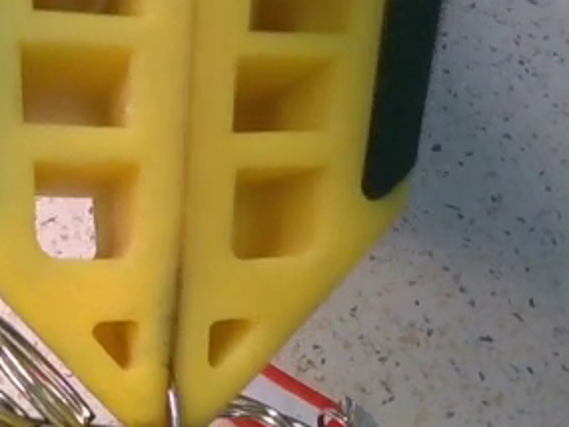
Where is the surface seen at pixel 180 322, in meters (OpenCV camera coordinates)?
(-0.011, 0.012, 0.084)

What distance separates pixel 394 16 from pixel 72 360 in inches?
1.92

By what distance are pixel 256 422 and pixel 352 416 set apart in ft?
0.099

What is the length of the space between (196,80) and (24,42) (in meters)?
0.017

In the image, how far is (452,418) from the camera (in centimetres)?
24.0

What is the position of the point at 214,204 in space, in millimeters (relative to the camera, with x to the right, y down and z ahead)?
(-7, -1, 81)

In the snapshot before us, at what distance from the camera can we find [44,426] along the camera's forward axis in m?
0.107

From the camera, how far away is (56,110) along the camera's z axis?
0.079 metres

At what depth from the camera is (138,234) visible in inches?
3.10

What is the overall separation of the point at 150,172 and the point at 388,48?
28 mm

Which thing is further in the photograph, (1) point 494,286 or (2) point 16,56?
(1) point 494,286

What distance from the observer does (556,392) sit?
252 millimetres

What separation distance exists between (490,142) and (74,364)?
24.3 cm

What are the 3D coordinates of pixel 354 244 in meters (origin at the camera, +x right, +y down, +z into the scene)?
(0.007, 0.003, 0.089)

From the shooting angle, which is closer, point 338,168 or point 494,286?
point 338,168

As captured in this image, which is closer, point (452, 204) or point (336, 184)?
point (336, 184)

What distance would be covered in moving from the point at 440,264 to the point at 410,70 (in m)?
0.189

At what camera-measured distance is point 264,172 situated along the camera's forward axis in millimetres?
84

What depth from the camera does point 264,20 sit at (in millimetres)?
89

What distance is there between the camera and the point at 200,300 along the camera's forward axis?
3.28 inches

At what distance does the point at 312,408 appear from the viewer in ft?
0.763

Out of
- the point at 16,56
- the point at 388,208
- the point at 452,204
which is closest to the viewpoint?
the point at 16,56

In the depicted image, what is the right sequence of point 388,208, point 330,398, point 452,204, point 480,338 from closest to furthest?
point 388,208 → point 330,398 → point 480,338 → point 452,204
